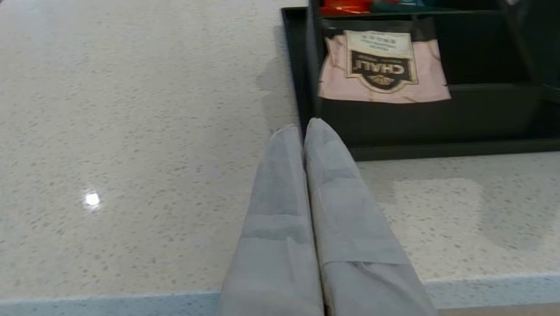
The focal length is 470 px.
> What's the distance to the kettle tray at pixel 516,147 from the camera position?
0.373m
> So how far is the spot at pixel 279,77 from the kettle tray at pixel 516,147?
0.215m
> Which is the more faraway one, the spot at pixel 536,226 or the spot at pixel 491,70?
The spot at pixel 491,70
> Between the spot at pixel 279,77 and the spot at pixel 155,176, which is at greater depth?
The spot at pixel 279,77
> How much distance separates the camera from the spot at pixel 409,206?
0.343m
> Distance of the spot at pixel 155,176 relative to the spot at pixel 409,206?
0.192m
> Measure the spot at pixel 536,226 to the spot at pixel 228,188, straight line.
0.220m
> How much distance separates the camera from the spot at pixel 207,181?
0.358m
